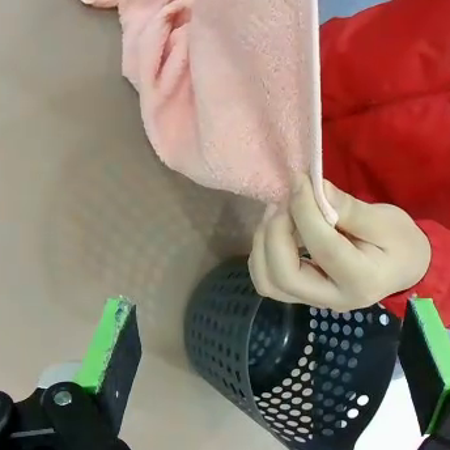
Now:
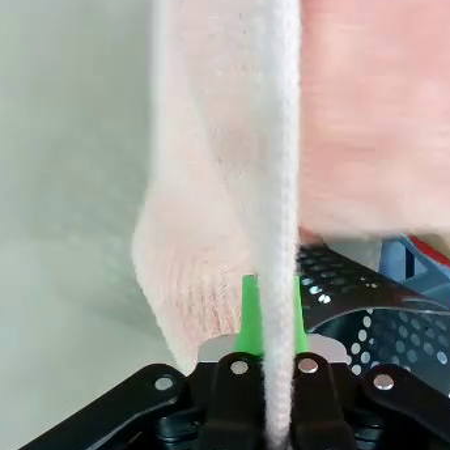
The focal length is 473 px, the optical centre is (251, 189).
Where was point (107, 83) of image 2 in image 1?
[110, 123]
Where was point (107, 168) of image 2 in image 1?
[107, 189]
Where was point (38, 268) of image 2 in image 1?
[44, 275]
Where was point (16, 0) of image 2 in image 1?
[45, 53]
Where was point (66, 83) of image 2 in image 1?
[79, 119]
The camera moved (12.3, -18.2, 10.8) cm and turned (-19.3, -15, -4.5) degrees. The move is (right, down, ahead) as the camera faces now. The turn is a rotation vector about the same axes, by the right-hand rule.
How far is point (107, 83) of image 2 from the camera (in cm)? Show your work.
Match in image 1: (110, 123)
Lens distortion: too large to triangulate
Depth by eye ≈ 43.6 cm
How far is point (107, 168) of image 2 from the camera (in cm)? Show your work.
Match in image 1: (107, 189)
Lens distortion: too large to triangulate
Depth by eye ≈ 45.9 cm
